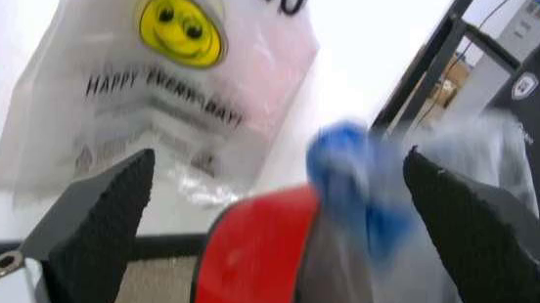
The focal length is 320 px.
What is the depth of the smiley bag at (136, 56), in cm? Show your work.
Actual span ≈ 29.6 cm
Edges: (36, 52), (309, 65)
Span in the image = sqrt((309 - 36)^2 + (65 - 52)^2) = 273 px
Distance from the camera = focal length * actual span / span in the image = 320 * 29.6 / 273 = 34.7 cm
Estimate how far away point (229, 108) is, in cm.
42.5
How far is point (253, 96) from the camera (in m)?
0.42
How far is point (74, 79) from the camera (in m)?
0.29
